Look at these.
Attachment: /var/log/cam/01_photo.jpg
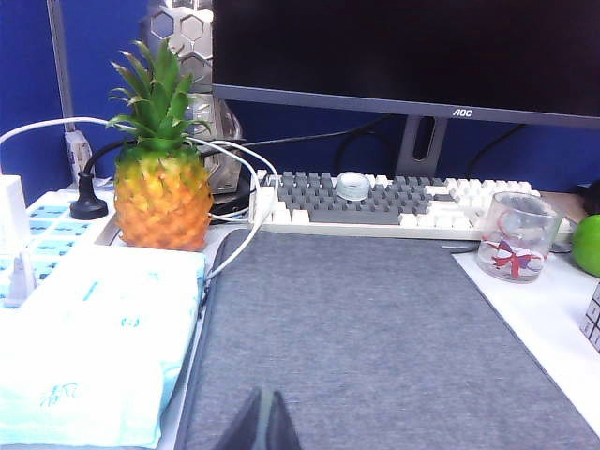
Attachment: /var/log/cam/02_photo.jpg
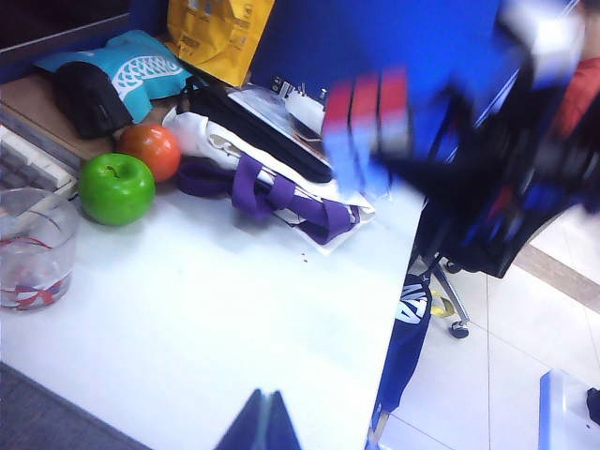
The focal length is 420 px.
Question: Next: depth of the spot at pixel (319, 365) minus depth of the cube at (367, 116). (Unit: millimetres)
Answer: 211 millimetres

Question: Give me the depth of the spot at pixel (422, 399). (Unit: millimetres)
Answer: 1426 millimetres

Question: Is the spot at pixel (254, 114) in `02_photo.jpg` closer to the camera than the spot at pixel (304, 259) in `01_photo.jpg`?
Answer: No

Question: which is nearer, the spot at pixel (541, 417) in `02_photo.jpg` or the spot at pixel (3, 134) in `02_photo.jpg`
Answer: The spot at pixel (3, 134) in `02_photo.jpg`

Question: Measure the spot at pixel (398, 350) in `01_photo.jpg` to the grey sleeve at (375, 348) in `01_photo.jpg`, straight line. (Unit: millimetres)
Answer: 19 millimetres

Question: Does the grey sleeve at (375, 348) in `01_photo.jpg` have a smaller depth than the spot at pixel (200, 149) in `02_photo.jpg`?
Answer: Yes

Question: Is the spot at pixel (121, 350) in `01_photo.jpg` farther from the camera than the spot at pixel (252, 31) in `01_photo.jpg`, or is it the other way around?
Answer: The spot at pixel (252, 31) in `01_photo.jpg`

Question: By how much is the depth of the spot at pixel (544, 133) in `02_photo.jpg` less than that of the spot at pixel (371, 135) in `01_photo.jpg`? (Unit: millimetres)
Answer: 384 millimetres

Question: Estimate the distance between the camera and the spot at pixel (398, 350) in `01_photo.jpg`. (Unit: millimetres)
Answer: 343 millimetres

